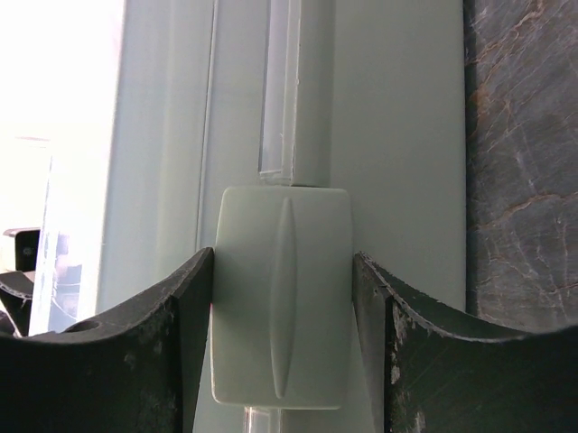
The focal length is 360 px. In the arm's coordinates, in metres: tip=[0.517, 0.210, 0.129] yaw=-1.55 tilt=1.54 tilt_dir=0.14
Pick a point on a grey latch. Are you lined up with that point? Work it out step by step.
Grey latch: at (282, 306)
Going straight down, the gripper lands at: (282, 259)
Gap right in the image ≈ -0.006 m
Gap up in the image ≈ -0.018 m
Image right, in the arm's axes = (cos(yaw), sin(yaw)) = (cos(-1.55), sin(-1.55)) = (0.021, -1.000)
Image up, in the arm's axes = (-sin(yaw), cos(yaw)) = (1.000, 0.021)
Move = gap right · image right + gap up · image up = -0.006 · (0.021, -1.000) + (-0.018) · (1.000, 0.021) = (-0.018, 0.006) m
New position = tip + move = (0.517, 0.210) + (-0.018, 0.006) = (0.499, 0.216) m
Length of the move = √((-0.018)² + 0.006²) = 0.019 m
Lined up (within 0.02 m)? 0.019 < 0.02, so yes
